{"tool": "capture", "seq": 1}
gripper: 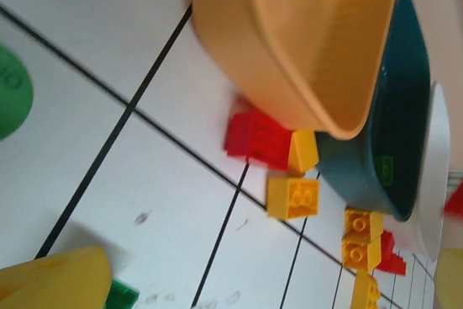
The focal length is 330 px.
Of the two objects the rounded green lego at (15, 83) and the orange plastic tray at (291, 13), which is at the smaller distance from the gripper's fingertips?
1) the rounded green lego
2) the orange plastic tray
1
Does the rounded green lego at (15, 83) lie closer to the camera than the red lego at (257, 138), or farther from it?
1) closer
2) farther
1
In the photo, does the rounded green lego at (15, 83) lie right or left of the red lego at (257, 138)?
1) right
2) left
2
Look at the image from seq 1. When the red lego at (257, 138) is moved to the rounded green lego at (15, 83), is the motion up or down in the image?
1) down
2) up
2
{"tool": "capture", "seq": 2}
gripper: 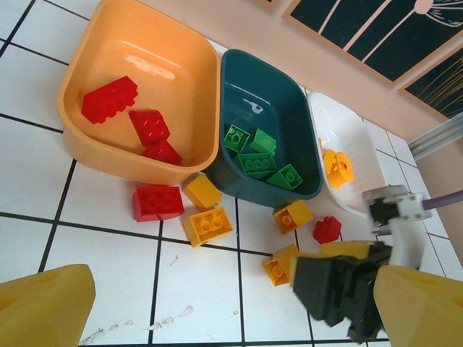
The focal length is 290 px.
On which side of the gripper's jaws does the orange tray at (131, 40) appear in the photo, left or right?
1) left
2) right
1
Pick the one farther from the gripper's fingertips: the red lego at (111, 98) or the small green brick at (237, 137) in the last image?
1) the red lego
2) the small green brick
2
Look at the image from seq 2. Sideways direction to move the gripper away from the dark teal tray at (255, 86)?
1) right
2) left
2
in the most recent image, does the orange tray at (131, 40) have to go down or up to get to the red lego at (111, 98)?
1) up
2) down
2
